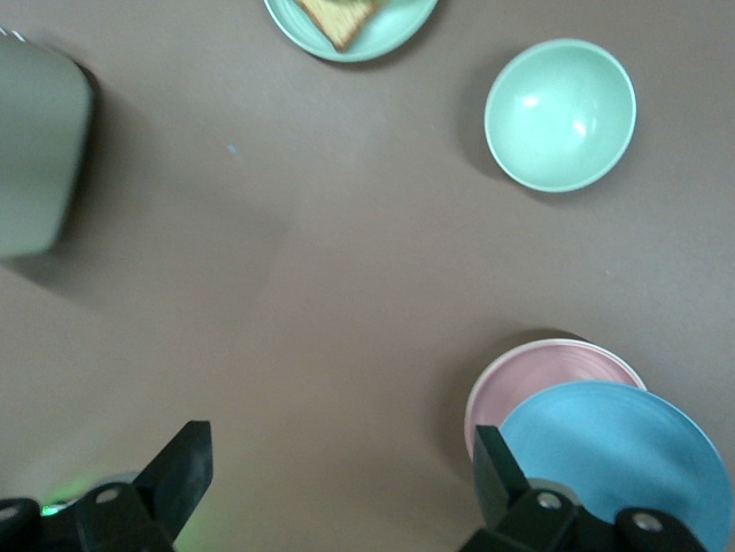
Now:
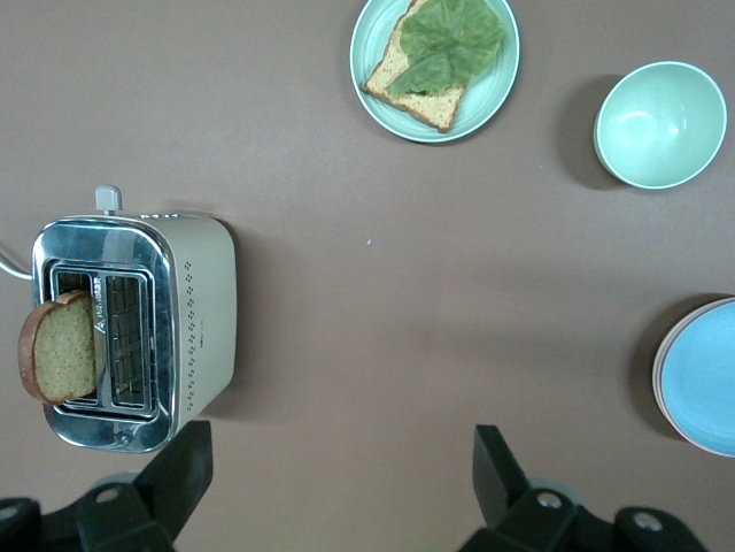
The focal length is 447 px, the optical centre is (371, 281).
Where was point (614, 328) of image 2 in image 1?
[454, 331]
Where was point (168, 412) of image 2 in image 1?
out of view
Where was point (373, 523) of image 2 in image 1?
[156, 444]
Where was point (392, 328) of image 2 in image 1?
[228, 248]
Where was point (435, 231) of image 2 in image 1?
[301, 160]
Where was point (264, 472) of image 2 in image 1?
[64, 353]
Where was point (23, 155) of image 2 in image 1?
out of view
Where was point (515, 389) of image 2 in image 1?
[333, 358]
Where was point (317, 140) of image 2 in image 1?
[209, 16]
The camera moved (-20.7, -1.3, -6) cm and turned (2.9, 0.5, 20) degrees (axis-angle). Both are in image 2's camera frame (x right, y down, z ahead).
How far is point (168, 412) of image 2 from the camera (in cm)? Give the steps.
In image 1: out of view, so can't triangulate
Depth ≈ 46.8 cm
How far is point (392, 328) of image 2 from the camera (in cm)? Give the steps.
In image 1: (228, 248)
Lens distortion: small
Corrected for the turn = (228, 248) rotated by (-2.9, -0.5, -20) degrees = (225, 322)
Shift in x = 225 − 392 = -167 px
Pixels from centre = 225 − 371 = -146 px
Depth = (focal length × move right − pixels from centre × move ahead) ÷ shift = (447 × (-20.7) − (-146) × (-6)) ÷ (-167) = (-9252.9 − 876) ÷ (-167) = -10128.9 ÷ (-167) = 60.7 cm
